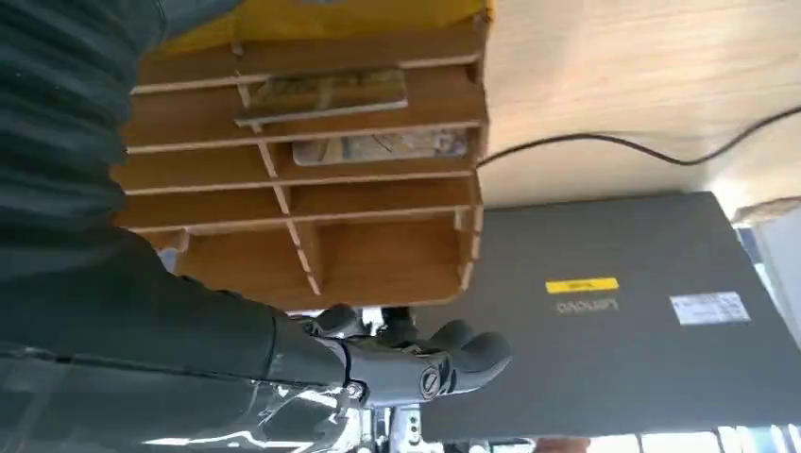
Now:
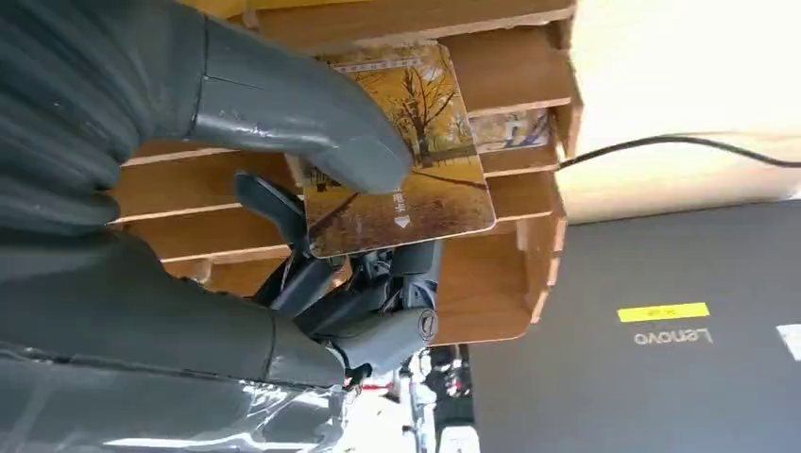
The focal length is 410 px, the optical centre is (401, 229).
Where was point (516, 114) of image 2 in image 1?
[443, 129]
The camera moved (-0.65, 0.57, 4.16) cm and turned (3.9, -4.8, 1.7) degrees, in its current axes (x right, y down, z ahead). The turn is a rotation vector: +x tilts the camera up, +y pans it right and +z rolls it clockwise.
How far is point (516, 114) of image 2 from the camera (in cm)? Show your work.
Match in image 1: (443, 129)
Lens distortion: small
With the camera's turn undone = (443, 129) rotated by (-3.9, 4.8, -1.7) degrees = (475, 155)
Shift in x = 475 - 516 = -41 px
Pixels from centre = 475 - 401 = 74 px
Depth = (focal length · move right - pixels from centre · move ahead) / shift = (410 · (-0.65) - 74 · 4.16) / (-41) = (-266.5 - 307.84) / (-41) = -574.34 / (-41) = 14.0 cm
